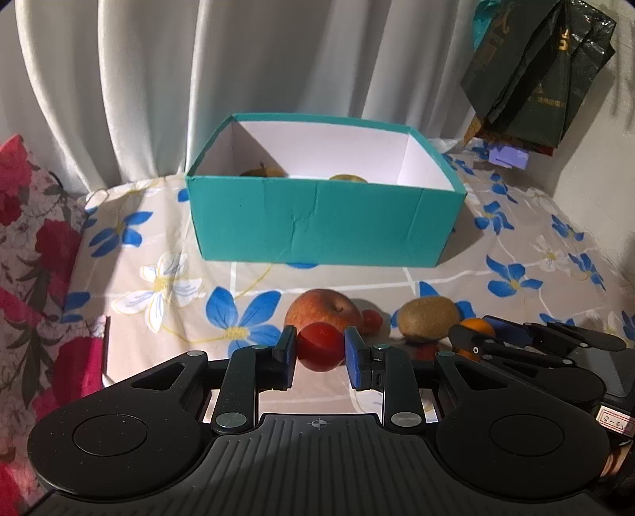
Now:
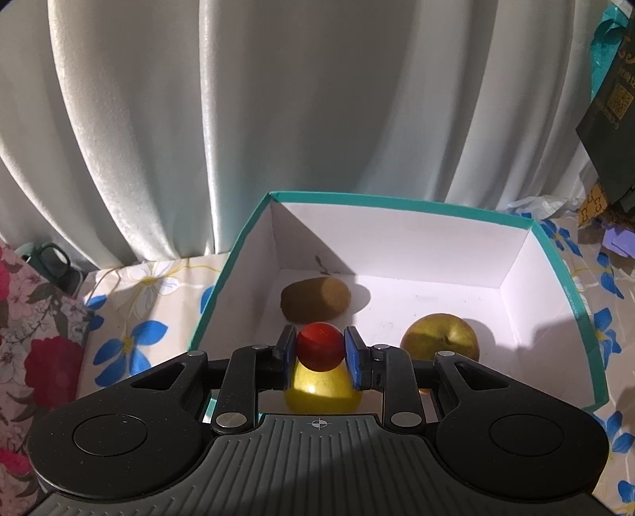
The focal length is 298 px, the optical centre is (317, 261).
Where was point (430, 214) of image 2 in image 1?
[337, 124]
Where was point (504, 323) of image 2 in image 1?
hidden
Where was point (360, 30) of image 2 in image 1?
[294, 18]
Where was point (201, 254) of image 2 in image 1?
[175, 173]
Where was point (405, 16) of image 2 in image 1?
[325, 9]
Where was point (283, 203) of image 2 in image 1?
[240, 122]
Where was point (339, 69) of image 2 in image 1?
[279, 42]
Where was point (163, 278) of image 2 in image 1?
[145, 189]
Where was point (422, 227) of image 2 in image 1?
[333, 134]
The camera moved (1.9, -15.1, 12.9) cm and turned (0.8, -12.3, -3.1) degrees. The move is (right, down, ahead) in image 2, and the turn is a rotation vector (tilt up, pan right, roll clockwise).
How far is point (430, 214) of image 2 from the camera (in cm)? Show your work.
Match in image 1: (337, 124)
Lens distortion: too large to triangulate
Estimated depth ~ 27.3 cm
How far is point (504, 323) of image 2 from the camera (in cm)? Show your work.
Match in image 1: hidden, so can't triangulate
Estimated depth ~ 28.6 cm
